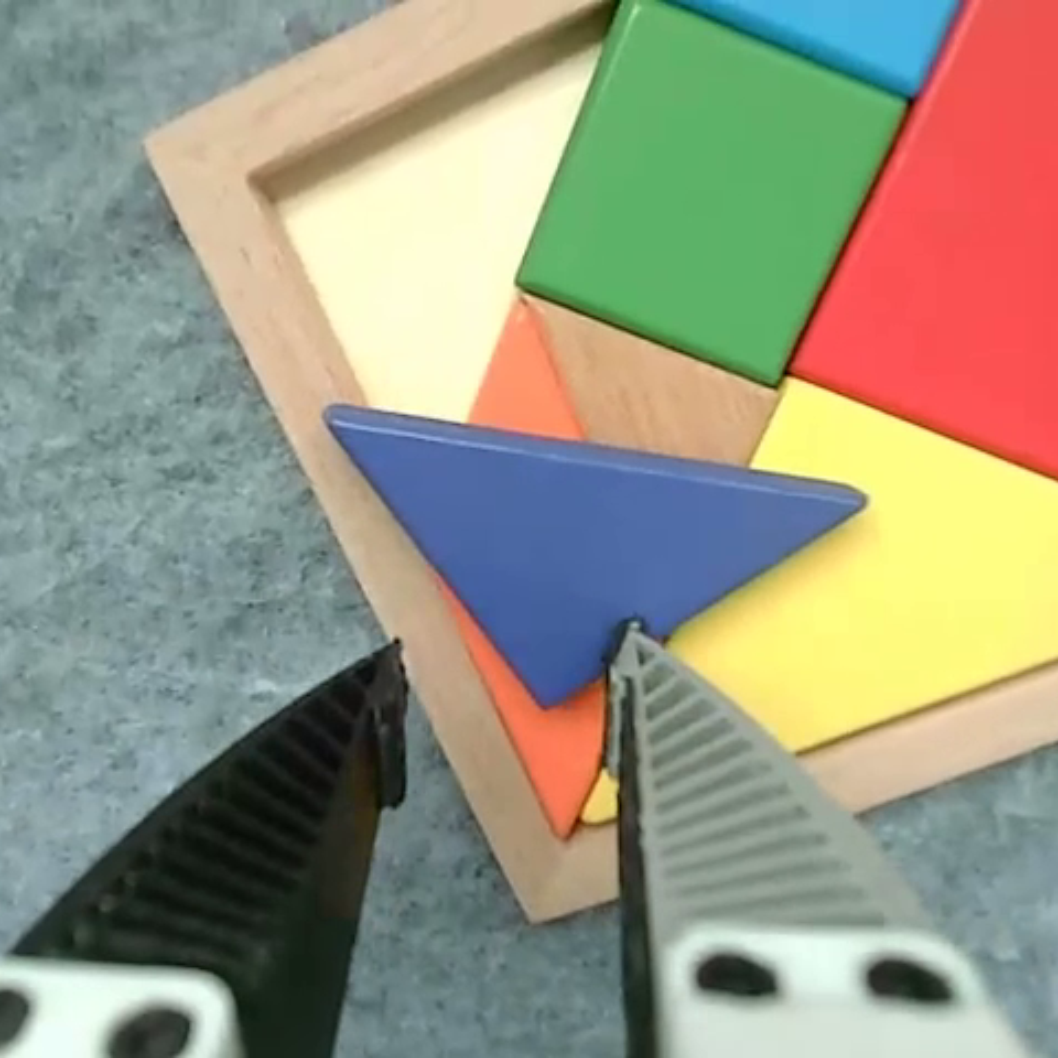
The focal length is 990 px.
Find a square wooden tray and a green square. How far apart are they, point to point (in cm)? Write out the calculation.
Square wooden tray: at (364, 89), depth ≈ 11.8 cm
Green square: at (721, 159), depth ≈ 11.7 cm
Gap across the image ≈ 4.3 cm
Depth gap = 11.8 − 11.7 = 0.1 cm
Straight-line distance = √(gap across the image² + depth gap²) = √(4.3² + 0.1²) = 4.3 cm
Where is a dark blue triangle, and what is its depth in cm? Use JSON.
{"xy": [560, 541], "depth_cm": 12.4}
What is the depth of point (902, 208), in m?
0.12
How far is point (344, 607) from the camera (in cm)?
14.4
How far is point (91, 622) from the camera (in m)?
0.15
